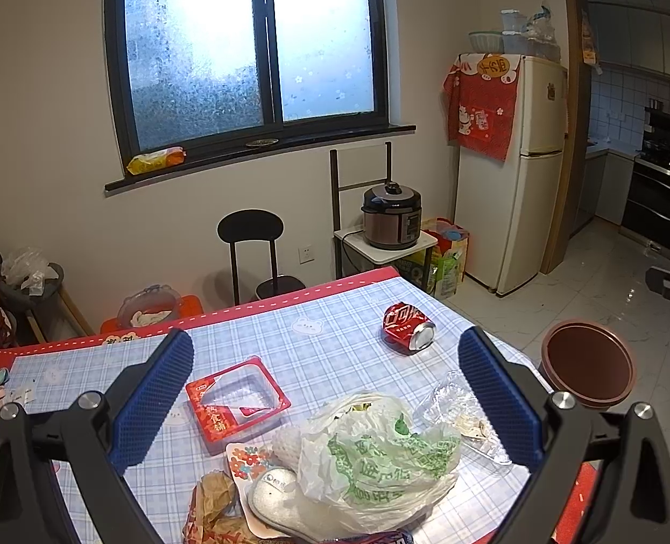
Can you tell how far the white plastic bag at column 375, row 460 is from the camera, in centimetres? 28.4 cm
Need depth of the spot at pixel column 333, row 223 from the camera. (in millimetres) 1764 mm
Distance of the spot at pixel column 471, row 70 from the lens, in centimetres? 145.0 cm
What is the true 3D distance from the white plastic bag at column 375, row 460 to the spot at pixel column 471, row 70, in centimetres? 185.9 cm
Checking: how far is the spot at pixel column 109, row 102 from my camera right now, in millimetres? 967 mm
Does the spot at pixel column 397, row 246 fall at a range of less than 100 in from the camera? yes
